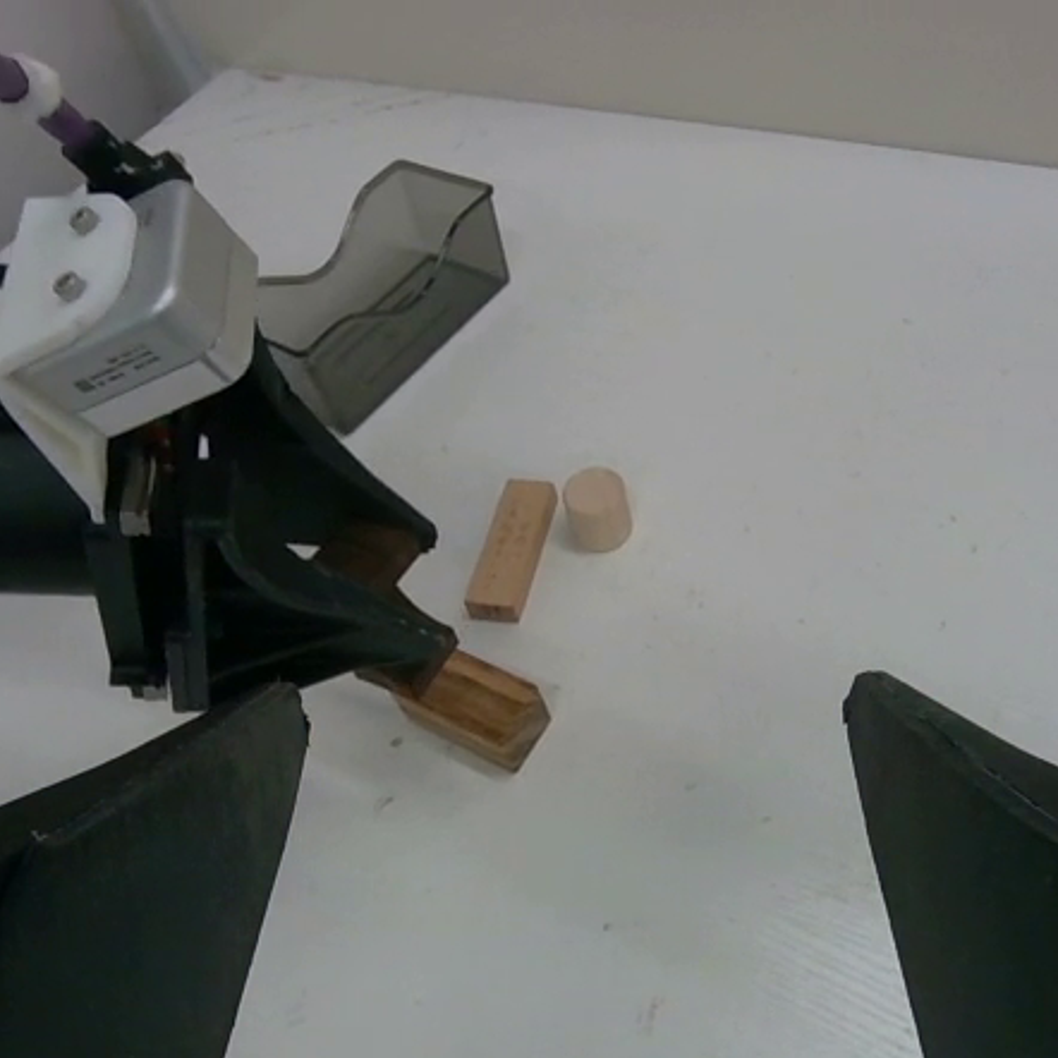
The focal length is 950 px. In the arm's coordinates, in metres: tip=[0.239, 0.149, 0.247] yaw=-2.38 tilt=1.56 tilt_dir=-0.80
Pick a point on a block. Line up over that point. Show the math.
Block: pixel (525, 508)
Where the gripper would land: (700, 1042)
Offset right in the picture: about -0.068 m
Offset up in the picture: about 0.236 m
Picture right, in the arm's axes = (cos(yaw), sin(yaw)) = (cos(-2.38), sin(-2.38)) = (-0.724, -0.690)
Picture up, in the arm's axes = (-sin(yaw), cos(yaw)) = (0.690, -0.724)
Move = offset right * picture right + offset up * picture up = -0.068 * (-0.724, -0.690) + 0.236 * (0.690, -0.724) = (0.212, -0.124) m
New position = tip + move = (0.239, 0.149) + (0.212, -0.124) = (0.451, 0.025) m
Length of the move = sqrt(0.212^2 + (-0.124)^2) = 0.246 m
Lined up to begin with (within 0.02 m)? 0.246 >= 0.02, so no
